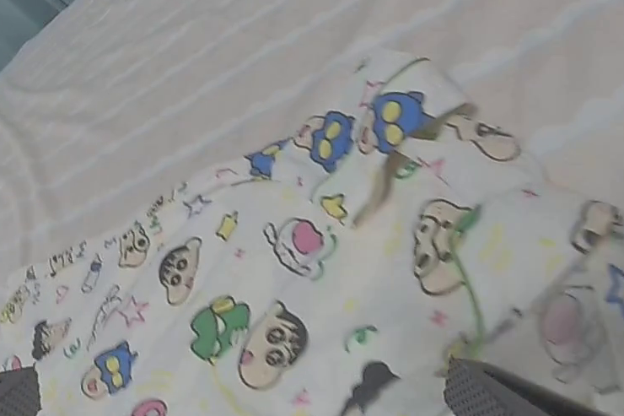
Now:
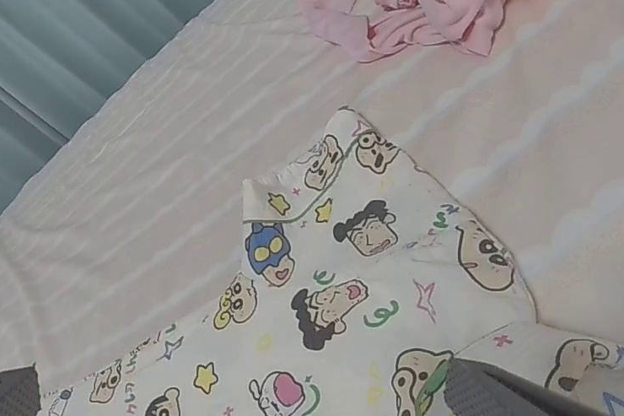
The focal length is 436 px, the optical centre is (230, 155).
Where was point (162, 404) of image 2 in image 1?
[180, 254]
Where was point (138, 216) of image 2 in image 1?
[146, 74]
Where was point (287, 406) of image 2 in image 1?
[304, 253]
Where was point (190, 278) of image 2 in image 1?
[202, 132]
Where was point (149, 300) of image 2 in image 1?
[157, 153]
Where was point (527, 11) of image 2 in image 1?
out of view
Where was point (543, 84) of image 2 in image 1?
out of view
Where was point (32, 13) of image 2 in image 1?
out of view
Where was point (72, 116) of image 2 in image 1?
out of view
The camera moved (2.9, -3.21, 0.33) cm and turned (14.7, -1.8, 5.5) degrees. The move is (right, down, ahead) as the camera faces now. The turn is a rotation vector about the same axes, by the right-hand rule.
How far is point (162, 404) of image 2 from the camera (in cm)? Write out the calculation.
Match in image 1: (180, 254)
Lens distortion: too large to triangulate
Depth ≈ 33.8 cm
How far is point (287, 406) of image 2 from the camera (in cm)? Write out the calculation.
Match in image 1: (304, 253)
Lens distortion: too large to triangulate
Depth ≈ 25.8 cm
